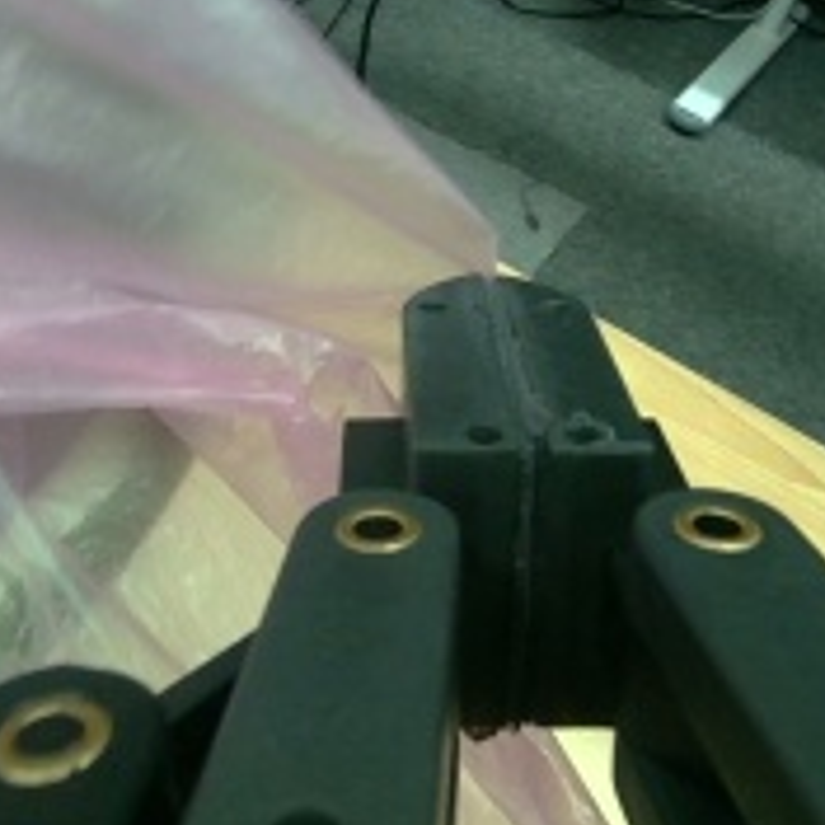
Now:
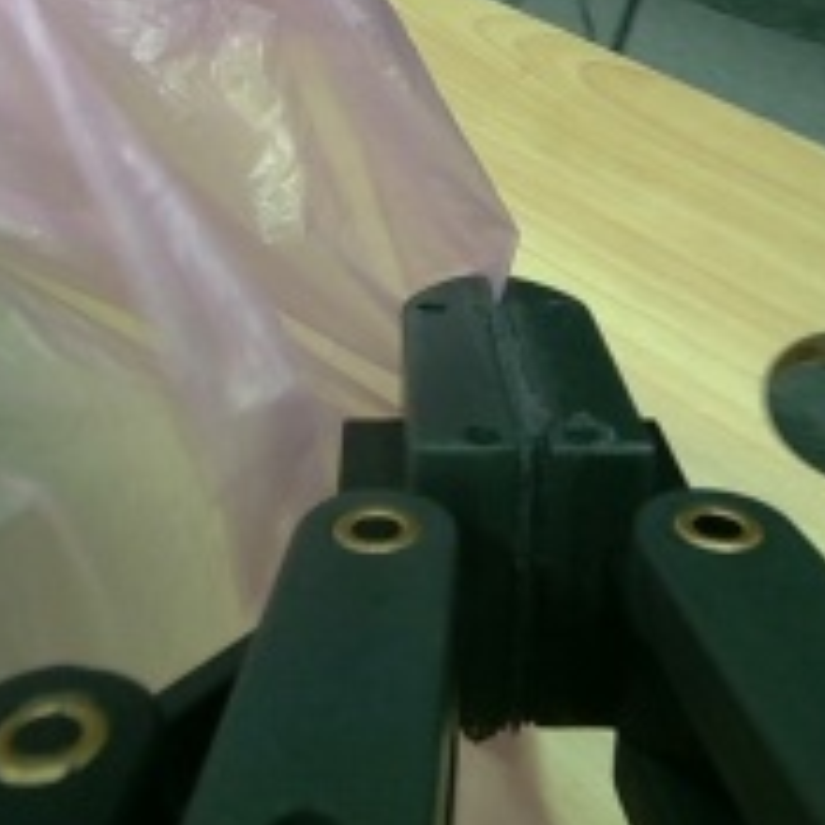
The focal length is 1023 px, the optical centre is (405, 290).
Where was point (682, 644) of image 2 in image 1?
on the gripper
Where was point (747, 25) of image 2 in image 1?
[452, 144]
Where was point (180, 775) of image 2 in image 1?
on the gripper
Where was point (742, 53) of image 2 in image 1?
[447, 169]
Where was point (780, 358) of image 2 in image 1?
hidden
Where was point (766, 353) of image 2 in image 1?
hidden
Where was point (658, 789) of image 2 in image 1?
on the gripper
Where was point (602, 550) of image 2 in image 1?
on the gripper
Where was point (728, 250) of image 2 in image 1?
hidden
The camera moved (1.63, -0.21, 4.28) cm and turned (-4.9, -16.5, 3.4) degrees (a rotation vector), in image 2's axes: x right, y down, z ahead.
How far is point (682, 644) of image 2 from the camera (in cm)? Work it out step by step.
Same point in image 1: it moves with the camera, so can't triangulate
Depth by eye ≈ 6.5 cm
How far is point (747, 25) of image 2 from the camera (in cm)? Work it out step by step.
Same point in image 1: (452, 144)
Lens distortion: small
Corrected for the turn = (452, 144) rotated by (4.9, 16.5, -3.4) degrees = (751, 30)
Parallax in y = 30 - 25 = 5 px, too small to triangulate
Depth by eye ≈ 135.8 cm
